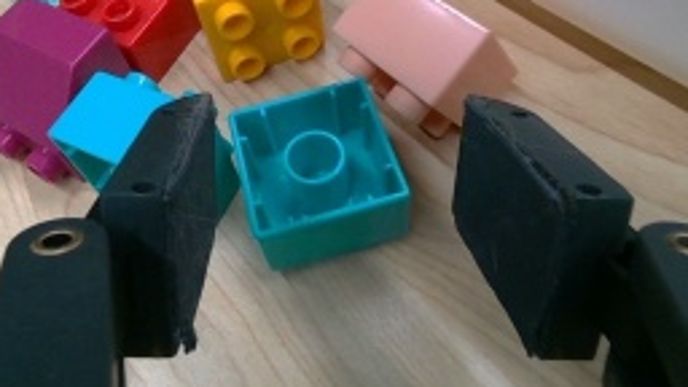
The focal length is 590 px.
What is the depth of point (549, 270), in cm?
7.3
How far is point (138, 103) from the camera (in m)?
0.126
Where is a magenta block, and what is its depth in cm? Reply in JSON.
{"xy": [49, 49], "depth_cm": 13.9}
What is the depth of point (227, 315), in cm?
12.9
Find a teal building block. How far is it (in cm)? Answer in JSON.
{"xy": [326, 197], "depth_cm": 12.1}
